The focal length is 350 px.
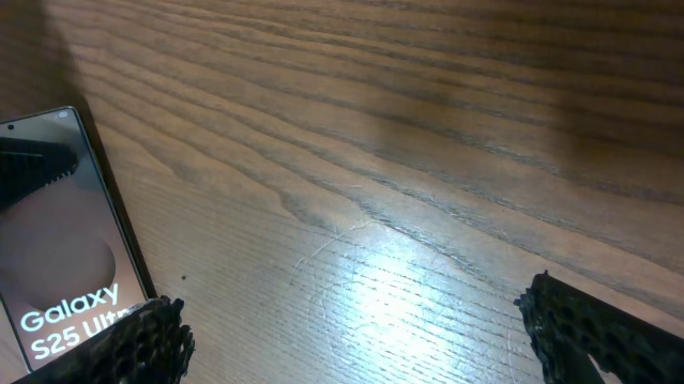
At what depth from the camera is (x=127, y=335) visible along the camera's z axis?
7.5cm

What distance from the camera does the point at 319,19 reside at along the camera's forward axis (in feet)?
0.524

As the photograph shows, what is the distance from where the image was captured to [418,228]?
15.7cm

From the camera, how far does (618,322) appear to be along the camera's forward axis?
0.069 metres

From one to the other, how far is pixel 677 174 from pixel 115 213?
0.297 metres

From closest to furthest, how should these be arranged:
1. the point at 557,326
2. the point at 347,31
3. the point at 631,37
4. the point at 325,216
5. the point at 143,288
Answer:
1. the point at 557,326
2. the point at 631,37
3. the point at 347,31
4. the point at 325,216
5. the point at 143,288

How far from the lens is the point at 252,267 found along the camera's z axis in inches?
7.93

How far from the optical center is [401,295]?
0.166m

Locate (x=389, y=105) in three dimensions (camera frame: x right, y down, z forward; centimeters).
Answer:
(2.1, -3.8, 15.3)

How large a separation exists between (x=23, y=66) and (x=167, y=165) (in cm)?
16.4

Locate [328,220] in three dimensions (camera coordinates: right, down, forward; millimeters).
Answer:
(-7, 15, 176)

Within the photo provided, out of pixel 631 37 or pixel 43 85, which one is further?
pixel 43 85

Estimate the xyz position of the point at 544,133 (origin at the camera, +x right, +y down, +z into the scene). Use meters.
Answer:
(0.077, -0.022, 0.131)

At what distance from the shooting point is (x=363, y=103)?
0.158 metres

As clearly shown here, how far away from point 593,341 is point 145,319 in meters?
0.098

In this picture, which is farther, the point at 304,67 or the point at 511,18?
the point at 304,67

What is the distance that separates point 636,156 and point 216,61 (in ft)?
0.633

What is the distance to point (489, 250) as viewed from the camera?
146mm

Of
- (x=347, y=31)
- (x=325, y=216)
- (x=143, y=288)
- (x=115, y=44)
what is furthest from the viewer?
(x=143, y=288)

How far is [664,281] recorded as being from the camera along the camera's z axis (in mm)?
124

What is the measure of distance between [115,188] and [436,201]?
0.716 feet

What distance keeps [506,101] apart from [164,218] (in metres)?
0.208

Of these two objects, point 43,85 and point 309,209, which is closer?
point 309,209
